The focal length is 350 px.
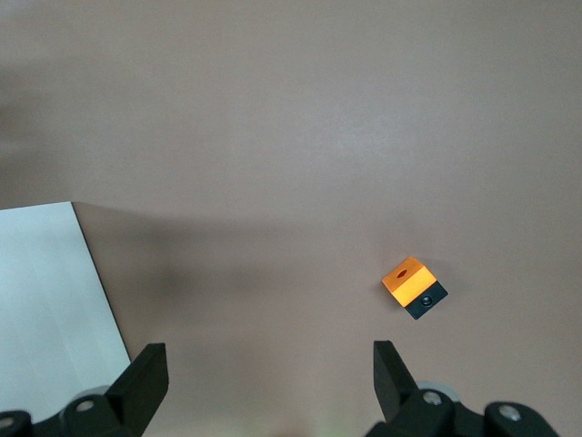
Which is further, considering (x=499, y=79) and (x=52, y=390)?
(x=499, y=79)

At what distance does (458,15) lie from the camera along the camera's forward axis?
59.2 centimetres

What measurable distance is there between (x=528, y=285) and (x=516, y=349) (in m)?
0.129

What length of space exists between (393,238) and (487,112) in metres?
0.275

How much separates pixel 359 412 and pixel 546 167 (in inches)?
23.05

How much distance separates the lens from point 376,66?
60.7 centimetres

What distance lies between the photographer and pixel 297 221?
649 millimetres

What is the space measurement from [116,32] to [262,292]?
0.530 metres

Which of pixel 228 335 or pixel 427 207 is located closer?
pixel 427 207

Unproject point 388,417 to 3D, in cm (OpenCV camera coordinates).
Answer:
(2.4, 5.0, 8.9)

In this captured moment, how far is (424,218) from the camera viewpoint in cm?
64.3

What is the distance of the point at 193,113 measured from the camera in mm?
624

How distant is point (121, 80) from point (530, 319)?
876 millimetres

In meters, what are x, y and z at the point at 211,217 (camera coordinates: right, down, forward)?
(-0.151, -0.005, 0.651)

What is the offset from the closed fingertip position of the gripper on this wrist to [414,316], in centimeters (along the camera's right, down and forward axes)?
(21.5, 10.3, 42.9)

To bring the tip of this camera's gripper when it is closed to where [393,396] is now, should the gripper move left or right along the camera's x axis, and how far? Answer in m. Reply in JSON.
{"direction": "right", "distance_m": 0.047}

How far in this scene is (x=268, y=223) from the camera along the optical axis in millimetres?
651

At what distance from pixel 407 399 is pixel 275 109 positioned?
0.568 metres

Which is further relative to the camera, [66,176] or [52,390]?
[66,176]

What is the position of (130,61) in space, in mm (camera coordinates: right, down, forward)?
(-285, -278, 612)

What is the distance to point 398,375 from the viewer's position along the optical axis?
0.121 meters

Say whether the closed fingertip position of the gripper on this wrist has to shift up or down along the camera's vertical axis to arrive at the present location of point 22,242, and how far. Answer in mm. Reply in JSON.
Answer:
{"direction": "up", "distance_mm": 27}

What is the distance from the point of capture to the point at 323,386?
27.49 inches

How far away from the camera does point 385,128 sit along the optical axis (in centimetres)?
62.3

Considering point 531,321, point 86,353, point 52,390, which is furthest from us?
point 531,321

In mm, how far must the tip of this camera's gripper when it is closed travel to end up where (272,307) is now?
523

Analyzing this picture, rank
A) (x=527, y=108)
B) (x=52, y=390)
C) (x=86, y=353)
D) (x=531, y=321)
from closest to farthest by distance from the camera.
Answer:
(x=52, y=390), (x=86, y=353), (x=527, y=108), (x=531, y=321)
